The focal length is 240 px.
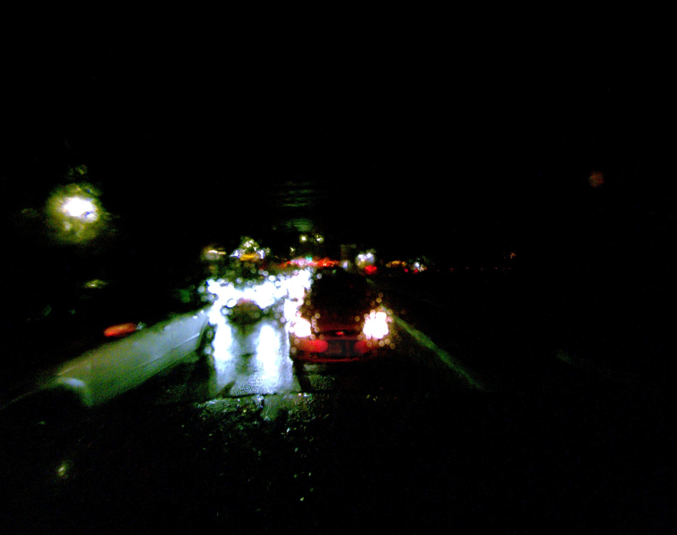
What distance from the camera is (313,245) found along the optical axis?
7967 centimetres

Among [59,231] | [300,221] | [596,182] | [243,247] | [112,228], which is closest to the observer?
[596,182]

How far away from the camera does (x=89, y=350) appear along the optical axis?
229cm

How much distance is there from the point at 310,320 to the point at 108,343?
2.36 meters

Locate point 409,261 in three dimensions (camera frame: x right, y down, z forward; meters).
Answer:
(17.78, -2.09, 60.68)

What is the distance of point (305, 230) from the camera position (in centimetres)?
2136

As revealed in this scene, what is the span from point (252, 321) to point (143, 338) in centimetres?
524

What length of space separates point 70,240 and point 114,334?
41.3ft

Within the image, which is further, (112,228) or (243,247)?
(243,247)

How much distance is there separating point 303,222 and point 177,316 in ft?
50.2

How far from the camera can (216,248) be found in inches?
936

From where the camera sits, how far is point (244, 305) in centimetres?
810

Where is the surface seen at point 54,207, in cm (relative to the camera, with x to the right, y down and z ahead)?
(-1201, -262, 1000)

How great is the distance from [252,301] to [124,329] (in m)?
5.67

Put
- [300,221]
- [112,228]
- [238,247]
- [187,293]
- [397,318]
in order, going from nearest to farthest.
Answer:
[187,293] → [397,318] → [112,228] → [300,221] → [238,247]

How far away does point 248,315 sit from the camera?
8.06 metres

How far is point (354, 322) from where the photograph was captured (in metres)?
3.71

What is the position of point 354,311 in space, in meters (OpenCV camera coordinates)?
(0.25, 0.72, 4.14)

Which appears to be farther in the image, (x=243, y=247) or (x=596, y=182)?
(x=243, y=247)

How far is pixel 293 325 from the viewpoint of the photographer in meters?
3.84

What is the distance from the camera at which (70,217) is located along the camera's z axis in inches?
419

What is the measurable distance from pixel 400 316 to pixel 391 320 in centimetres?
33

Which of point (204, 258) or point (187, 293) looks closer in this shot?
point (187, 293)
